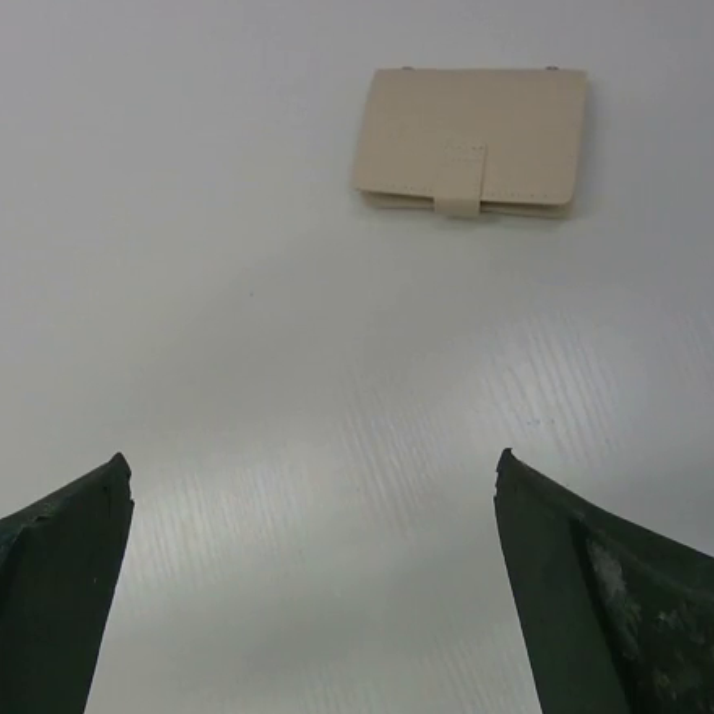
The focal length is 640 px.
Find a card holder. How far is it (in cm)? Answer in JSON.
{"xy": [464, 145], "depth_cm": 30.3}
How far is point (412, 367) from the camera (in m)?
0.313
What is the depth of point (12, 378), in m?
0.358
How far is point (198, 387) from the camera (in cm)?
33.5
